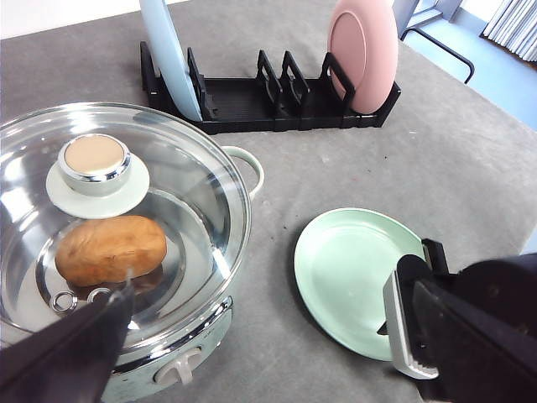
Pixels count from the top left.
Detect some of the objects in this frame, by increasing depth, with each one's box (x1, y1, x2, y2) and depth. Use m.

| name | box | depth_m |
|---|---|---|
| glass lid | [0, 102, 250, 350] | 0.424 |
| blue plate | [140, 0, 202, 121] | 0.450 |
| green plate | [295, 208, 425, 361] | 0.504 |
| pink plate | [327, 0, 399, 113] | 0.562 |
| black dish rack | [140, 42, 401, 134] | 0.657 |

